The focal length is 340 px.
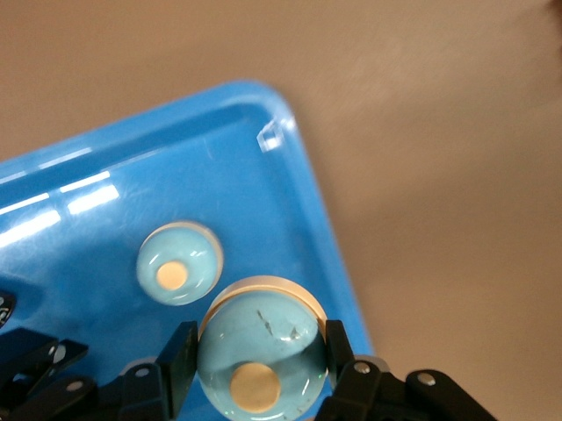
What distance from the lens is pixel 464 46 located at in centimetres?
27.7

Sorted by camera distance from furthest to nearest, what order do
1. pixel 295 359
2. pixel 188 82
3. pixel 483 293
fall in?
pixel 483 293 → pixel 188 82 → pixel 295 359

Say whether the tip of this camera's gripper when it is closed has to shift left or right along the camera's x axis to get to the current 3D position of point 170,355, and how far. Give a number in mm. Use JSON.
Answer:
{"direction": "left", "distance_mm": 31}

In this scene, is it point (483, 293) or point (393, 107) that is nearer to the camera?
point (393, 107)

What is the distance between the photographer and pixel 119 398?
0.105m

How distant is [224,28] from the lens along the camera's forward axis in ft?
0.851

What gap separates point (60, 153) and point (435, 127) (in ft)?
0.938

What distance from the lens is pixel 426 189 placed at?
29.1 centimetres

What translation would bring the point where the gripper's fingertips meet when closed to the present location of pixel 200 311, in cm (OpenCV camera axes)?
(-5.9, 2.5, 12.3)

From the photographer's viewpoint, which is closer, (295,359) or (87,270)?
(295,359)

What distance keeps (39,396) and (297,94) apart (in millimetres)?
242

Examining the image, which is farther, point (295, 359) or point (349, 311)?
point (349, 311)

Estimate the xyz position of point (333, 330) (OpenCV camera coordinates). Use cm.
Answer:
(2.1, 5.0, 14.3)

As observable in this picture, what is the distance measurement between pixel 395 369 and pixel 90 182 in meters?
0.310

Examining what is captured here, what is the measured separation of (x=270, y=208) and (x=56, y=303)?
0.192 m

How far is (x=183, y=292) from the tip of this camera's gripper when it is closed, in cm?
10.1

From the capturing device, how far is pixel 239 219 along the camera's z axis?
279 millimetres

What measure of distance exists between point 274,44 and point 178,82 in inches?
3.16

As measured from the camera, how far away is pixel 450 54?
277 mm

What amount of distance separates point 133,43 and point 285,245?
0.196 meters

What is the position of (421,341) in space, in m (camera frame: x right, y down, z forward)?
(0.128, 0.120, 0.311)

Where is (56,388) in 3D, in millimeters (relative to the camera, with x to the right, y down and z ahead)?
(-69, 54, 102)

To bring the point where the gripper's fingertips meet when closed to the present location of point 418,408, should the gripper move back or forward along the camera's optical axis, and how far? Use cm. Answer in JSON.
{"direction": "back", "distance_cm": 6.5}

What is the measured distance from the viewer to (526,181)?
298 mm

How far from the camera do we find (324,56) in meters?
0.269

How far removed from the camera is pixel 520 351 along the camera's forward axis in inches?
12.65

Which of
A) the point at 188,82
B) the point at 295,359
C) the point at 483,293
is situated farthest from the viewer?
the point at 483,293
